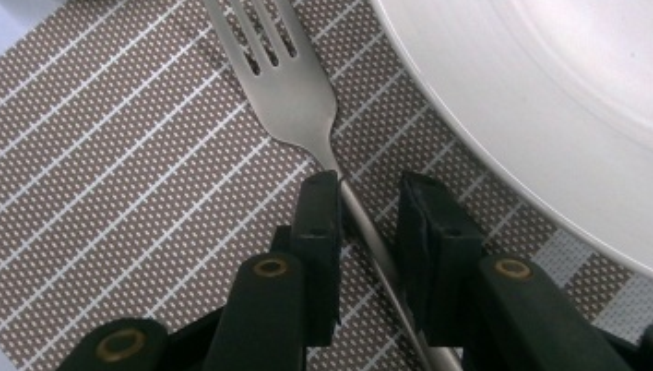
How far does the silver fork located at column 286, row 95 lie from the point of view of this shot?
4.6in
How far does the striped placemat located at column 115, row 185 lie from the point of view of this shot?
4.5in
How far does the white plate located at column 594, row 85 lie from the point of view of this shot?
4.3in
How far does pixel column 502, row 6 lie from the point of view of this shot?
3.9in
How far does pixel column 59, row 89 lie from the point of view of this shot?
4.7in
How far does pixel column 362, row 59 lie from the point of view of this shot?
4.7in
